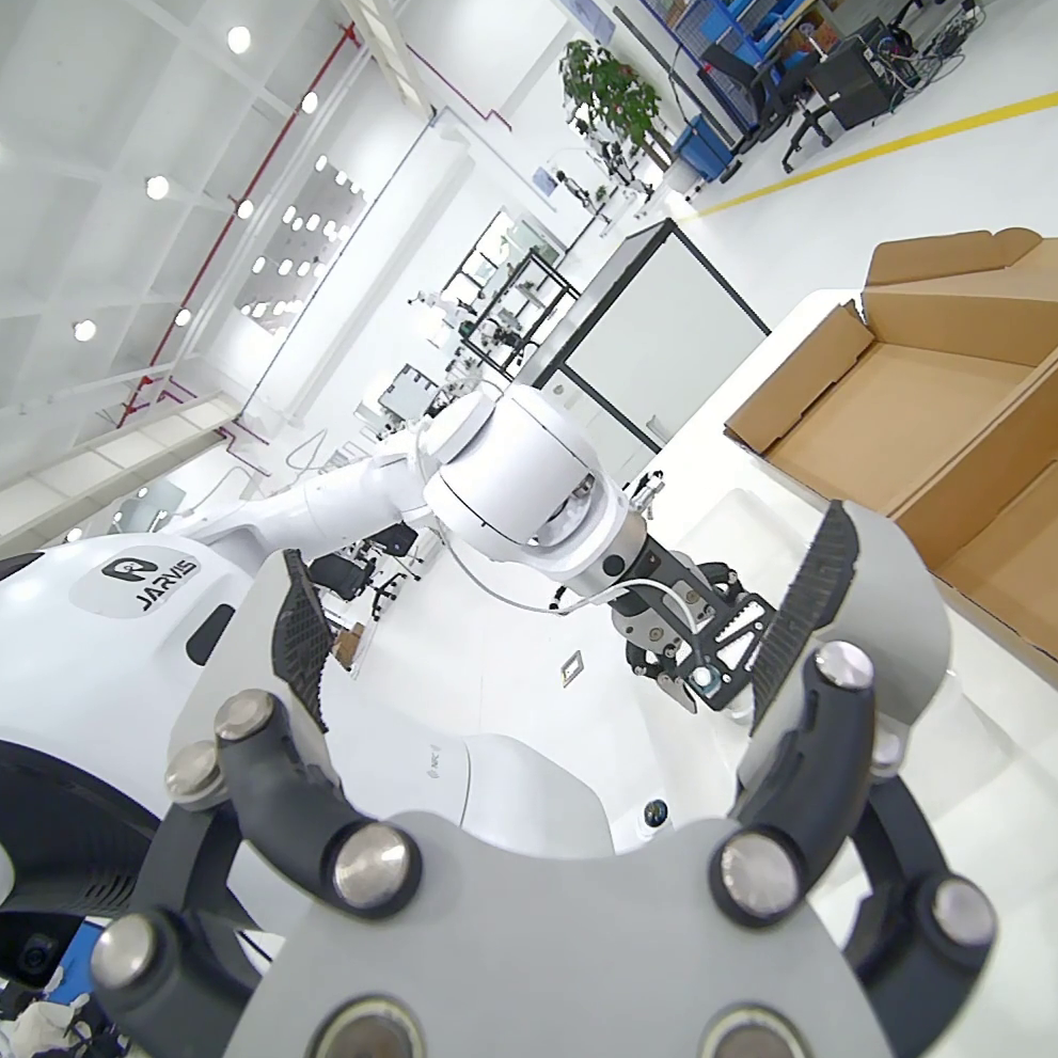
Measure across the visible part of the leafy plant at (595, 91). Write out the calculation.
Physical span: about 74.8 cm
Opposite edges: (562, 80), (657, 112)
Span in the image = sqrt((657 - 562)^2 + (112 - 80)^2) = 100 px
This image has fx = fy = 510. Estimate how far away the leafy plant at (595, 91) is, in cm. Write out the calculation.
Distance = focal length * physical span / span in the image = 510 * 74.8 / 100 = 381.5 cm
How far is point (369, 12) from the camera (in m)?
4.19
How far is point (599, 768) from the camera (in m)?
1.56
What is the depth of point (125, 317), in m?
4.83
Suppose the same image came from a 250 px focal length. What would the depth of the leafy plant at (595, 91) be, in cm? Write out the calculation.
Distance = focal length * physical span / span in the image = 250 * 74.8 / 100 = 187.0 cm
